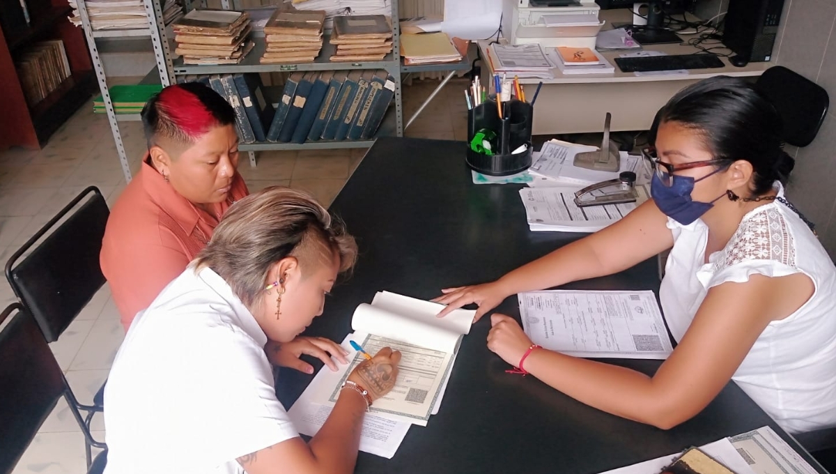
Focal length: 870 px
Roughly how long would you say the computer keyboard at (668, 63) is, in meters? about 0.386 meters
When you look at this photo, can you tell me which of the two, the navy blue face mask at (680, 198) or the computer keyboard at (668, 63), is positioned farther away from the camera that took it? the computer keyboard
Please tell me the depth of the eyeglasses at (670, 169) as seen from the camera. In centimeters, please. about 161.7 centimeters
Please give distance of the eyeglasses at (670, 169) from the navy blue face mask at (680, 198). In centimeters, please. about 6.5 centimeters
